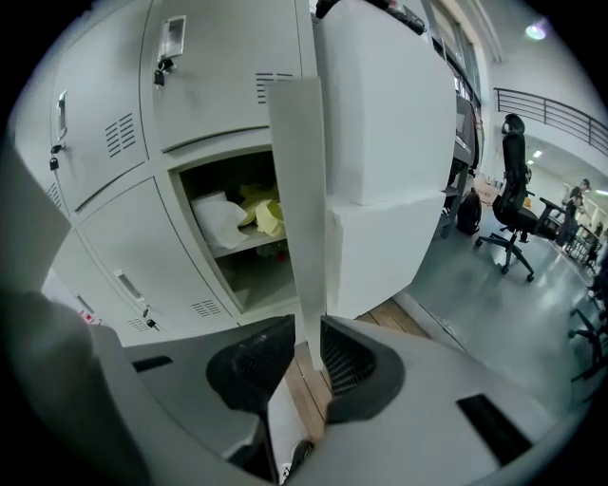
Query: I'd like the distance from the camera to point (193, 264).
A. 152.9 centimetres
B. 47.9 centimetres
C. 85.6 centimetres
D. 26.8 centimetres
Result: D
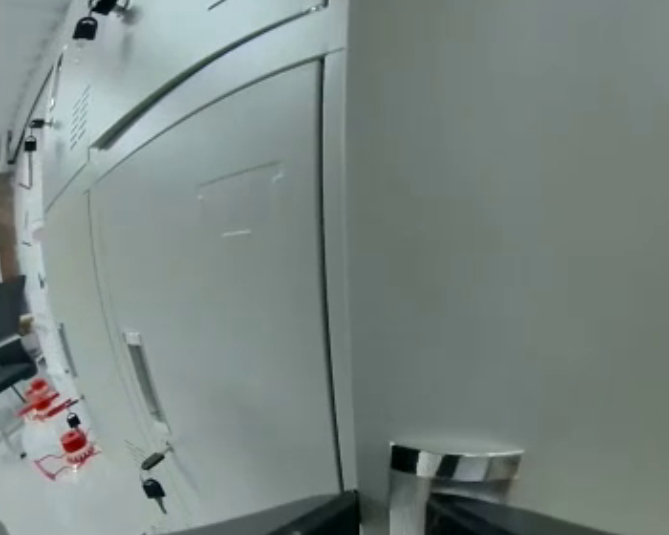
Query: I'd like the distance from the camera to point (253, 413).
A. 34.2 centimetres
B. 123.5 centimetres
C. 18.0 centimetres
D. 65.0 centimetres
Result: C
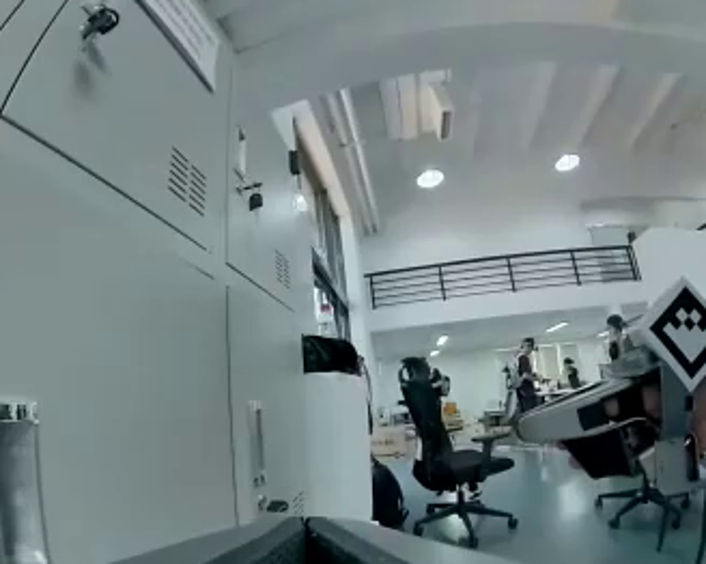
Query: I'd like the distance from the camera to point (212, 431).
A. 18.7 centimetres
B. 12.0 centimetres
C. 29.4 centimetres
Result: C
